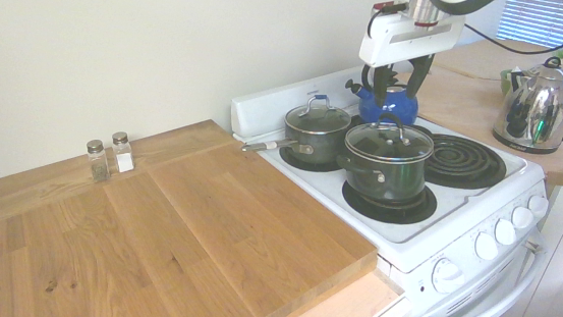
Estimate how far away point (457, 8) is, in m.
0.498
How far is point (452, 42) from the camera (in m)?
0.713
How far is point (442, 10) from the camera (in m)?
0.522
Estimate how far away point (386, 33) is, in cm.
63.0
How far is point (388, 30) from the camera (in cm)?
62.8
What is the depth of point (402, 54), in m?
0.673
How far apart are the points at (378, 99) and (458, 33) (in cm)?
17.4
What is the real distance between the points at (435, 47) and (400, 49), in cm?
8.2
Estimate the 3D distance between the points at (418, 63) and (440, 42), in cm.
5.1
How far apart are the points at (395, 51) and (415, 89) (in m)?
0.129
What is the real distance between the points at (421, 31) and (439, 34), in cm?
4.2
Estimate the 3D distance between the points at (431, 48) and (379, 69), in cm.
9.4
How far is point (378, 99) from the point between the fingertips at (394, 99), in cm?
4.1
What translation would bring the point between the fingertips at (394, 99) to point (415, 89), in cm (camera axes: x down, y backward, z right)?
-1.9, 0.7, 3.7
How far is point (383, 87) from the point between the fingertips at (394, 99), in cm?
6.3
